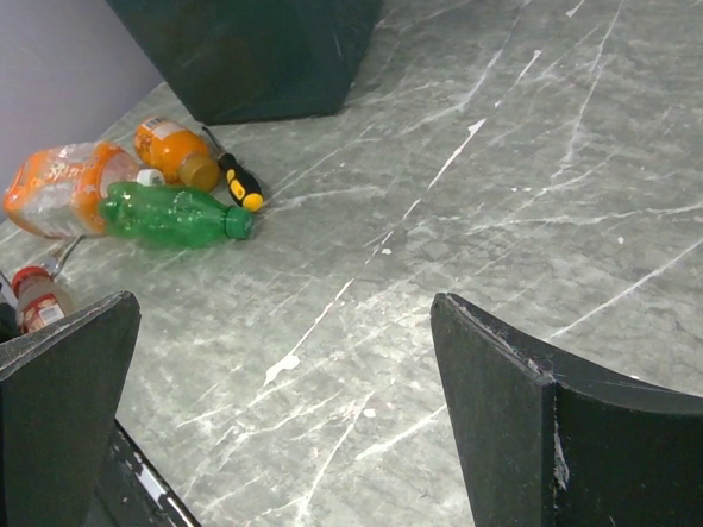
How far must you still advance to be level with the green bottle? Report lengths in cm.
27.2 cm
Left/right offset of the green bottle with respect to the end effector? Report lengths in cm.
13.8 cm to the left
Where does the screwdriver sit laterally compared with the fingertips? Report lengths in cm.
5.7 cm to the left
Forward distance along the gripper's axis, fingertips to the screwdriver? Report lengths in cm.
29.8 cm
